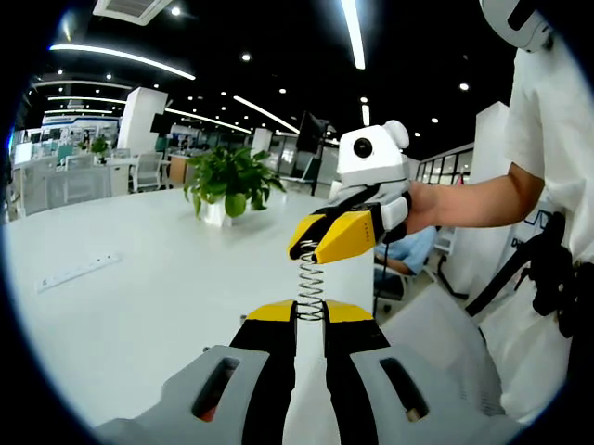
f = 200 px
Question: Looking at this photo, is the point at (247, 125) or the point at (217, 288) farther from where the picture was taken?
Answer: point at (247, 125)

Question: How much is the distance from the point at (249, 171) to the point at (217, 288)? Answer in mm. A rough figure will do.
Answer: 388

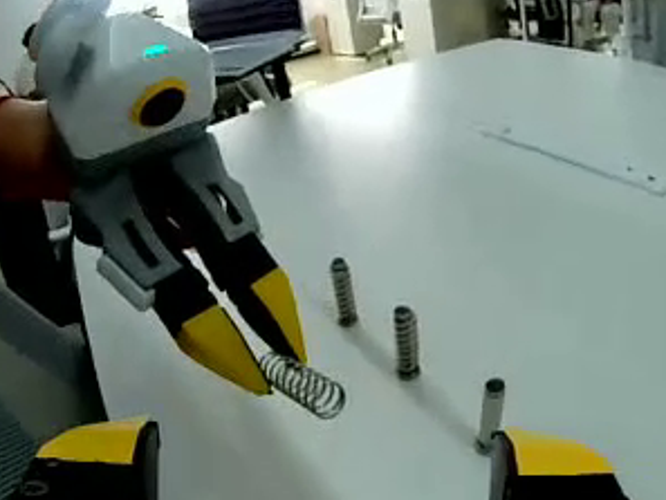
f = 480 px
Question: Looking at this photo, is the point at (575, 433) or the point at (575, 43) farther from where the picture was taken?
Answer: point at (575, 43)

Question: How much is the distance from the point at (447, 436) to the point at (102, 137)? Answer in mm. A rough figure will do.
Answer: 255

